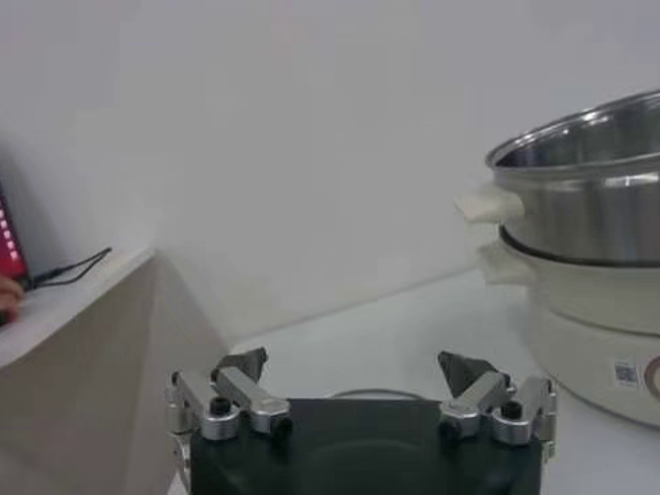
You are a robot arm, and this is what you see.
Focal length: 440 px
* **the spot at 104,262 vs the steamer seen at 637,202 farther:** spot at 104,262
